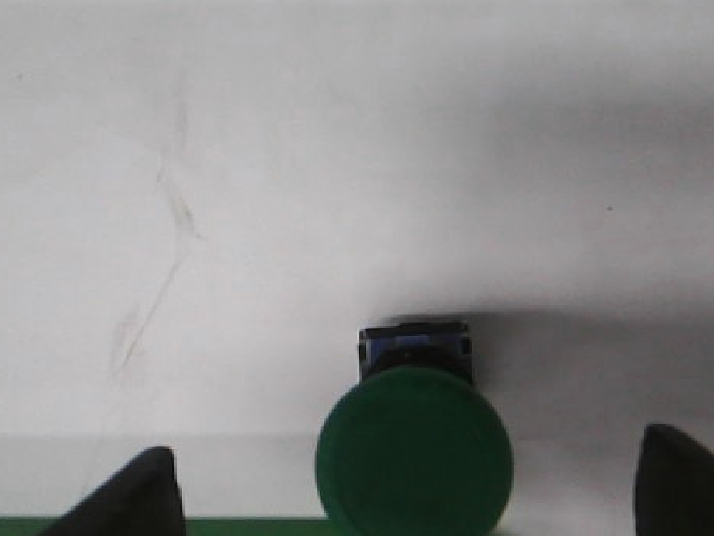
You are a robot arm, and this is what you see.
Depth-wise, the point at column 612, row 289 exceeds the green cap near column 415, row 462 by 7.1 cm.
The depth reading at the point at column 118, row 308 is 23.2 cm.
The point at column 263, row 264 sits 22.8 cm from the camera.
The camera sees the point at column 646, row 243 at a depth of 21.6 cm.
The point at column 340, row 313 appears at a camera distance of 22.5 cm.
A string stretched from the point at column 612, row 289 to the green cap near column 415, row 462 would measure 10.0 cm.
